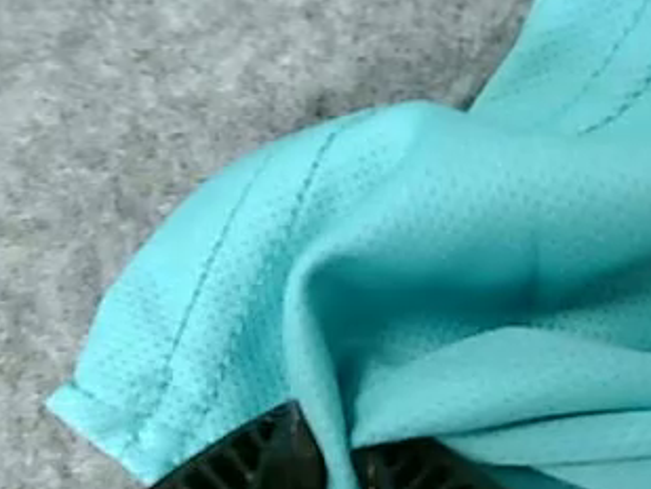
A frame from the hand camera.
**What is the true 3D distance from point (201, 243) to point (454, 62) (cm)?**
About 4.6 cm, straight-line.

**Which of point (435, 213) or point (454, 62) is the shorter distance from the camera?**
The closer one is point (435, 213).

**How far from point (251, 194) is point (165, 397) (cm)?**
Looks like 3.1 cm.

**Let me know the depth of point (346, 55). Give it in cm.**
14.5 cm, roughly.

**What's the depth of point (251, 194) in this frame (cm)?**
Estimated at 13.0 cm.

**Please give distance of point (550, 70) from point (346, 55). Give it in cm.**
That's roughly 3.1 cm.

**Point (165, 397): less than 9 cm from camera? Answer yes or no.**
No.

**What's the depth to point (201, 243) (cm)?**
It's about 13.1 cm away.

